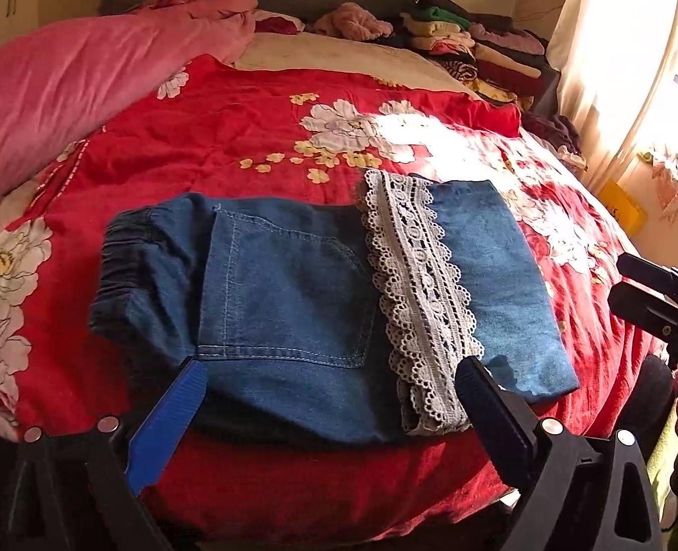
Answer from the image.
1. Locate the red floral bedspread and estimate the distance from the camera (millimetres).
(228, 126), 328 mm
